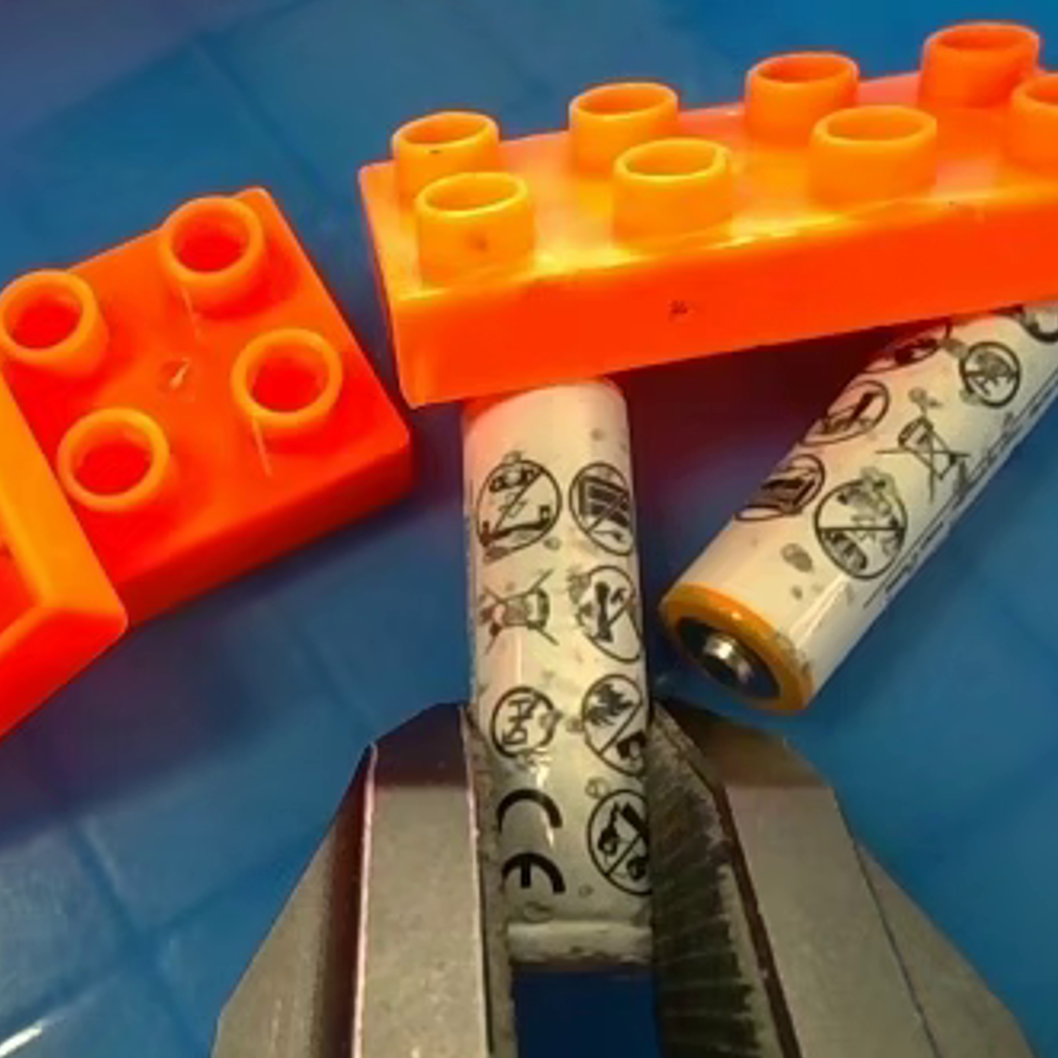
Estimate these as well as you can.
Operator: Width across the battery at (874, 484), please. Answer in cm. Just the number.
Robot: 1.4
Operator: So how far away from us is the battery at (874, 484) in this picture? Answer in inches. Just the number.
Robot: 4.0
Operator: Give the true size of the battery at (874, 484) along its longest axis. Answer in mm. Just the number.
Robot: 41
